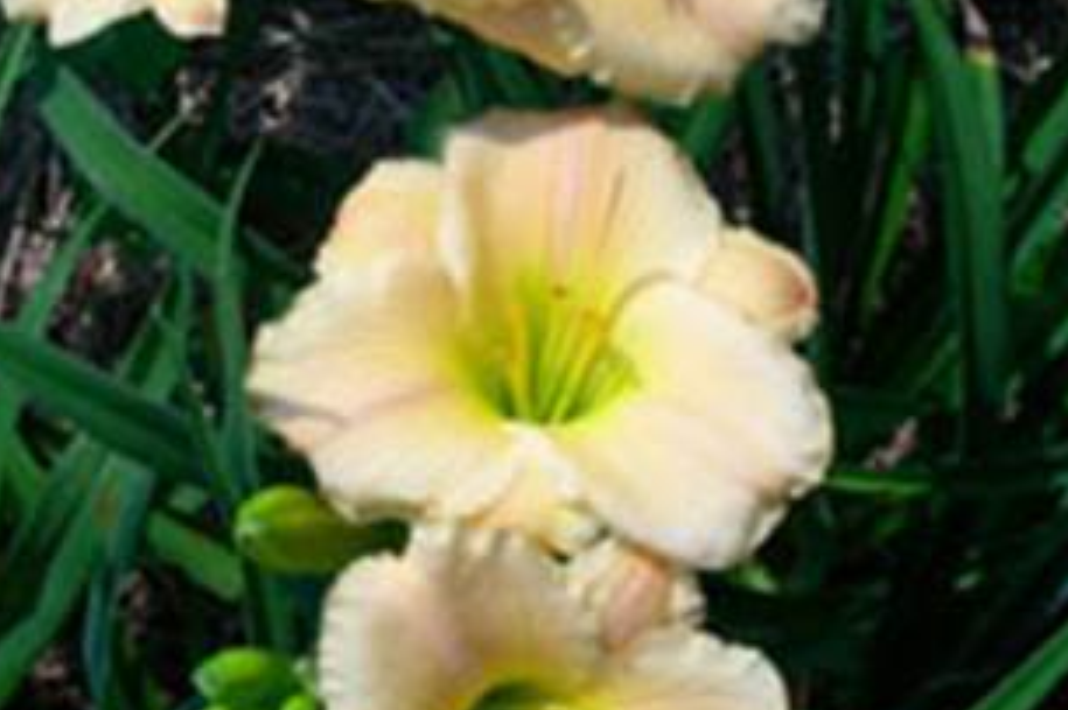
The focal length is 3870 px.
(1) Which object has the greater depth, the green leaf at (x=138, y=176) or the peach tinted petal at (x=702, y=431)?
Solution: The green leaf.
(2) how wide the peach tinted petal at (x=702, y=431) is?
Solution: Roughly 1.9 in.
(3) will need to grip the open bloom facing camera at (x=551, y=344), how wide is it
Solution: Roughly 3.9 in.
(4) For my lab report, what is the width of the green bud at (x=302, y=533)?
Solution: Roughly 0.6 in.
